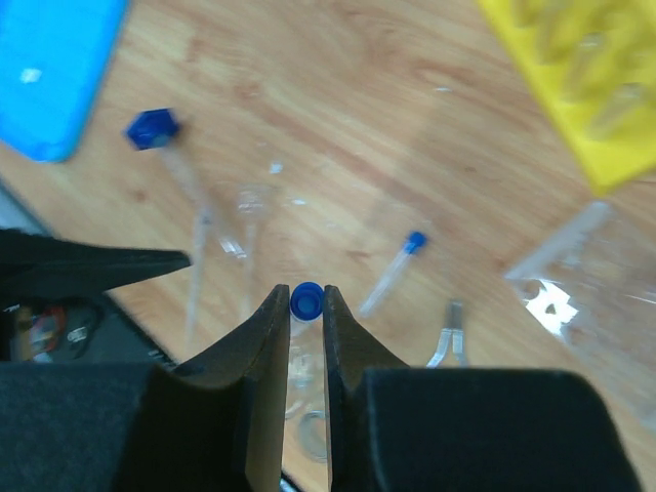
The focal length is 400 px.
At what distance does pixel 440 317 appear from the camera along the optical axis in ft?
1.022

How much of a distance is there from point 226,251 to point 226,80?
17.3 centimetres

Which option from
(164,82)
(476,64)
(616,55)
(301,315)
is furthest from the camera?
(164,82)

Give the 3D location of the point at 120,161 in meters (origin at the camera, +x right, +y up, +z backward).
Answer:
(-0.236, 0.094, -0.457)

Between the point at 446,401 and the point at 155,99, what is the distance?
483mm

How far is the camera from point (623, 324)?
0.866 ft

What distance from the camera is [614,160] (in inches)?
10.12

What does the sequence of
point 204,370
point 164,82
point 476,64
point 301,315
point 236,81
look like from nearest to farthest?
point 204,370
point 301,315
point 476,64
point 236,81
point 164,82

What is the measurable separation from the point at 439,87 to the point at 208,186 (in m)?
0.237

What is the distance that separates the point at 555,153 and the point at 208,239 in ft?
1.026

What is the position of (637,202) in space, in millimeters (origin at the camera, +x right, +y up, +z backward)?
(208, 27, -263)

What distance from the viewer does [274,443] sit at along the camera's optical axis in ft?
0.309

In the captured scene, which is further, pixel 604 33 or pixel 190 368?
pixel 604 33

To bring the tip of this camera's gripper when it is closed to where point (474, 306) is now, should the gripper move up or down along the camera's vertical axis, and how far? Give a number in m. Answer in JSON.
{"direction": "down", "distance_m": 0.029}

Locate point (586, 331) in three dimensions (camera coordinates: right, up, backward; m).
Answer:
(0.181, -0.061, -0.272)

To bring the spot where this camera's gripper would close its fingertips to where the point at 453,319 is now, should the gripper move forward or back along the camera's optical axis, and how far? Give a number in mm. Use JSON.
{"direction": "forward", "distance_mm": 158}

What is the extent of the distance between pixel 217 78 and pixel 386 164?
0.670 ft

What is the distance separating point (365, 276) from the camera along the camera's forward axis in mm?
337

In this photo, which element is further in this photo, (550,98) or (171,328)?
(171,328)

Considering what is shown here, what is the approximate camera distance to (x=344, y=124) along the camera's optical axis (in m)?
0.348

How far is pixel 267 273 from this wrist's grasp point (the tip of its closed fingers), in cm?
23.1

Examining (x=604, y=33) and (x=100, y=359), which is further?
(x=100, y=359)

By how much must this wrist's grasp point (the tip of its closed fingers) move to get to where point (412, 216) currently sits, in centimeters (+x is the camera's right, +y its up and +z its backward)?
(7.7, 4.1, -17.3)

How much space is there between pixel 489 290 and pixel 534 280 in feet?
0.104

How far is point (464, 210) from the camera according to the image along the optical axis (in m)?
0.307

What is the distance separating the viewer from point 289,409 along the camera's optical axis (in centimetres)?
35.9

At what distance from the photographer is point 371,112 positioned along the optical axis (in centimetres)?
33.9
